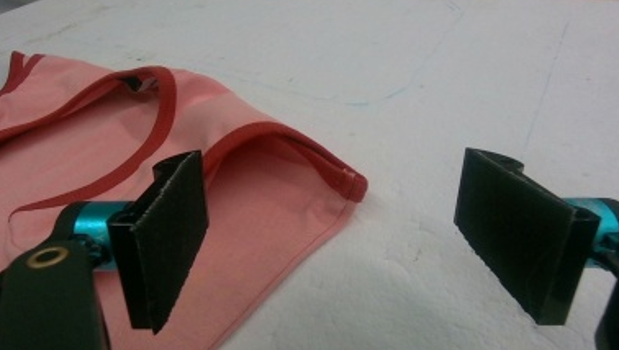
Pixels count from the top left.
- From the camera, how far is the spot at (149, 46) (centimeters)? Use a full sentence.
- Relative to the camera, the spot at (149, 46) sits at a depth of 32.9 centimeters.
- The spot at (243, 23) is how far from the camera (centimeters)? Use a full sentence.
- From where the picture was taken, the spot at (243, 23) is about 33.8 centimeters away.
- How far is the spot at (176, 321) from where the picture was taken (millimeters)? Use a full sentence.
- The camera is separated from the spot at (176, 321) by 128 millimeters.
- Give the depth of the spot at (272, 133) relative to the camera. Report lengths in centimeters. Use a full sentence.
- Along the camera's viewing axis, the spot at (272, 133) is 15.1 centimeters out.
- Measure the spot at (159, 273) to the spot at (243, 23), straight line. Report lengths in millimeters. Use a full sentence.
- The distance from the spot at (159, 273) to the spot at (243, 23) is 316 millimeters.
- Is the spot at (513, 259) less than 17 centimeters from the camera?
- Yes.
